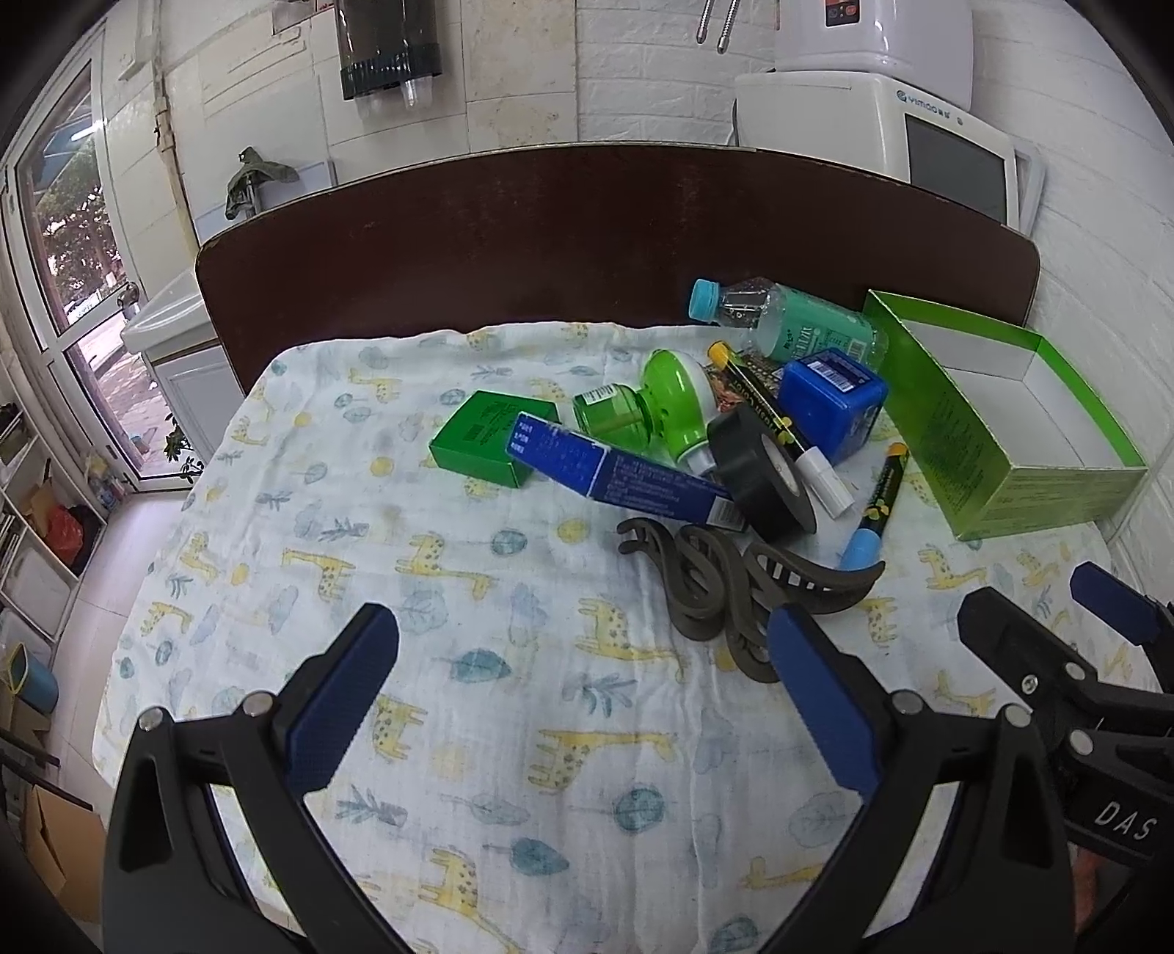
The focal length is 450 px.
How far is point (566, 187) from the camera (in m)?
0.26
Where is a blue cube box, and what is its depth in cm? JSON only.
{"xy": [833, 402], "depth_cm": 22.0}
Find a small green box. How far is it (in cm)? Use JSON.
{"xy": [489, 436], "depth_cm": 25.4}
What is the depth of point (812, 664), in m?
0.08
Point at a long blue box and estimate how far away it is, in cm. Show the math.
Location: (616, 476)
Edge pixels: (611, 505), (630, 452)
Size in the image = √((630 − 611)² + (505 − 452)²) = 56 px
Actual size ≈ 1.8 cm
Depth = focal length × actual size ÷ size in the image = 450 × 1.8 ÷ 56 = 14.5 cm
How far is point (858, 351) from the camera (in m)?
0.27
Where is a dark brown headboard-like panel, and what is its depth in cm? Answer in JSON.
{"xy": [616, 235], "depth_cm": 28.3}
